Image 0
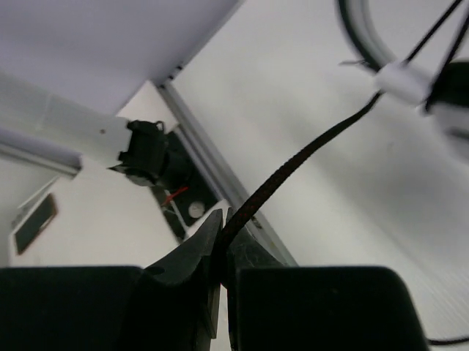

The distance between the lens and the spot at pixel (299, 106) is 447 mm.
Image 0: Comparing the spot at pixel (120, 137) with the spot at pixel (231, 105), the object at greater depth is the spot at pixel (231, 105).
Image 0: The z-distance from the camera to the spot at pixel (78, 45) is 567 mm.
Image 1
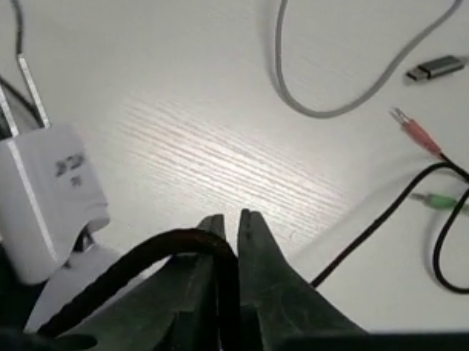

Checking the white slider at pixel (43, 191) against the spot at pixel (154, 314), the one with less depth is the spot at pixel (154, 314).
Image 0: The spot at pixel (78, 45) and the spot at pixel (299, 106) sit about 454 mm from each other.
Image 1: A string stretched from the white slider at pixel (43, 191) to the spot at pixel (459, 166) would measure 375 mm.
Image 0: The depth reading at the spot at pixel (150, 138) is 421 mm.
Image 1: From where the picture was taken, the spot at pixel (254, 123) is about 418 mm away.
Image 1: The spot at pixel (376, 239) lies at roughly 431 mm from the camera.
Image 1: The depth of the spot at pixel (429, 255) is 441 mm.
